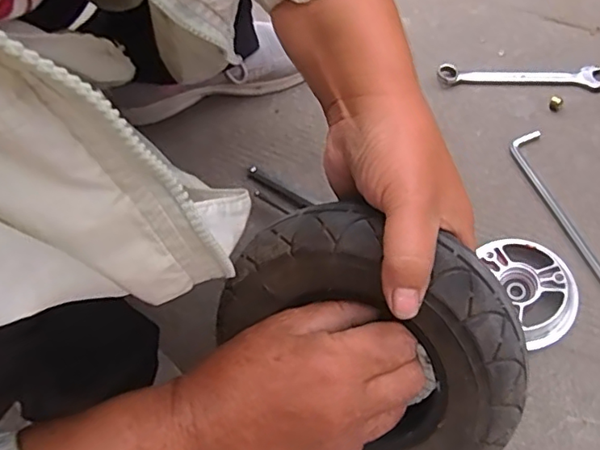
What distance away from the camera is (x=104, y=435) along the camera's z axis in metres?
0.26

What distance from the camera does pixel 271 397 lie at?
261 mm

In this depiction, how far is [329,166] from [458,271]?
9.4 cm

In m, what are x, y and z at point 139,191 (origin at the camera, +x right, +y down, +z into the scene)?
(-0.047, -0.010, 0.178)

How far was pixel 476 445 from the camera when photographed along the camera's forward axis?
274 mm

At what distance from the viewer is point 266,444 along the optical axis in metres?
0.27

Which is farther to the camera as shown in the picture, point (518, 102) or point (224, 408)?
point (518, 102)

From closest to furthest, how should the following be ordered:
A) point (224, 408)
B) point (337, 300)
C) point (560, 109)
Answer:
point (224, 408) < point (337, 300) < point (560, 109)

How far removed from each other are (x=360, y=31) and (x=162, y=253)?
6.04 inches

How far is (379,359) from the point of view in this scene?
0.26 metres

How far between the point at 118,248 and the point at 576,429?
1.208ft

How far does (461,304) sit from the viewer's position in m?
0.25

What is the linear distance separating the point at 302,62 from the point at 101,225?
0.17 m

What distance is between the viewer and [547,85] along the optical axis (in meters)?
0.57

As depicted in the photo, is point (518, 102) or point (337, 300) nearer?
point (337, 300)

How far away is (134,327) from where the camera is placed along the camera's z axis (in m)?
0.42

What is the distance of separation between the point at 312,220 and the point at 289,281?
1.40 inches

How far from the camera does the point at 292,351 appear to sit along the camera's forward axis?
0.27 meters

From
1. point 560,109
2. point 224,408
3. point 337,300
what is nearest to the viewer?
point 224,408

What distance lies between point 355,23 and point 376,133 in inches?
2.36

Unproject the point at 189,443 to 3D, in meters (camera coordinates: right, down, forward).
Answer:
(-0.049, 0.102, 0.267)

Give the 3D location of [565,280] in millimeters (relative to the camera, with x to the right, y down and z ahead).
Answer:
(228, 48, 426)
